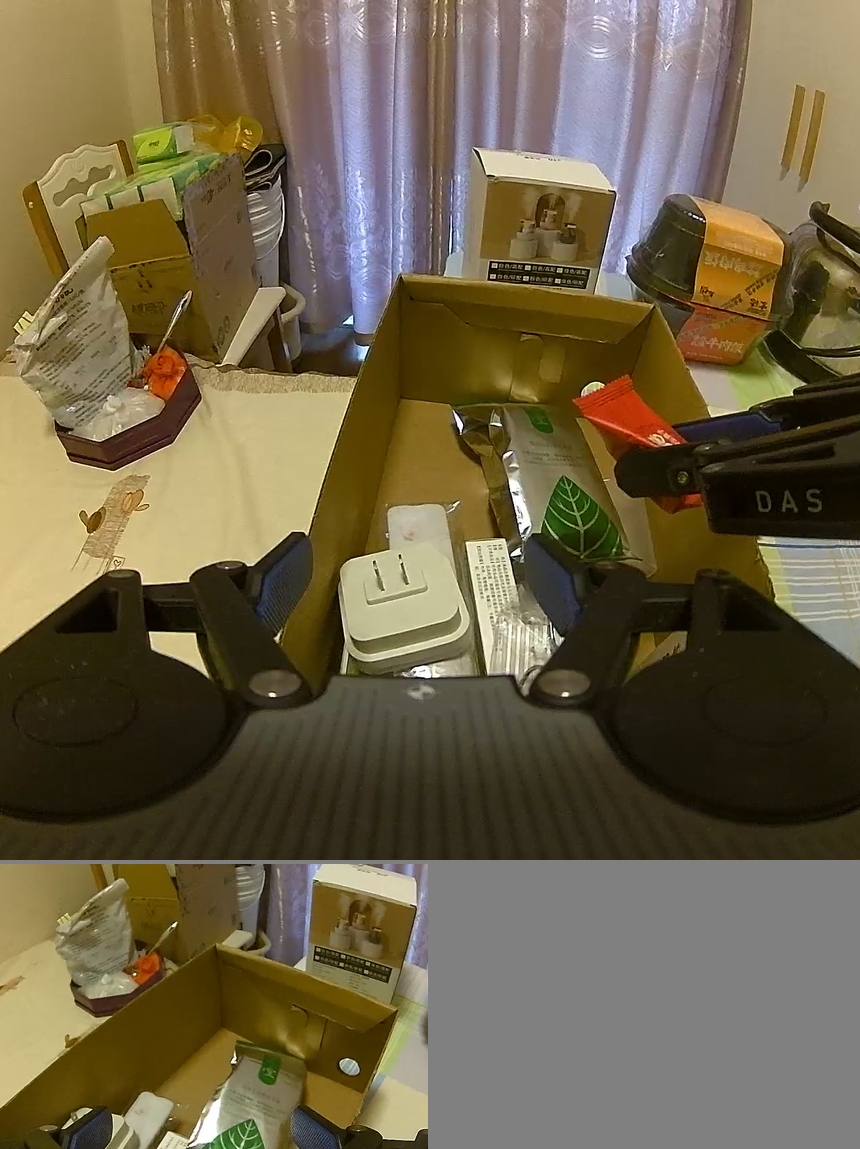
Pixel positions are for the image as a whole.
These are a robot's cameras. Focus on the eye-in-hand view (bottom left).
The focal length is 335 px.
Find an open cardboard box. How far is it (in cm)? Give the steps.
Location: (163, 1016)
Edge pixels: (189, 962), (191, 1131)
Apparent size = sqrt((191 - 189)^2 + (1131 - 962)^2) = 169 px
Physical size: about 17.6 cm
Distance = focal length * physical size / apparent size = 335 * 17.6 / 169 = 34.9 cm
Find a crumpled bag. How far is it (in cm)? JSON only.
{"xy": [110, 972], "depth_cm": 99.7}
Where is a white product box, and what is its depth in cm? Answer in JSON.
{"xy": [362, 927], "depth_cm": 35.2}
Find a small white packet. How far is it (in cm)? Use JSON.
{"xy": [148, 1107], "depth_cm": 31.3}
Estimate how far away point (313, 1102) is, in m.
0.34
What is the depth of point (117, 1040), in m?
0.30
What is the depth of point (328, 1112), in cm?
33.2
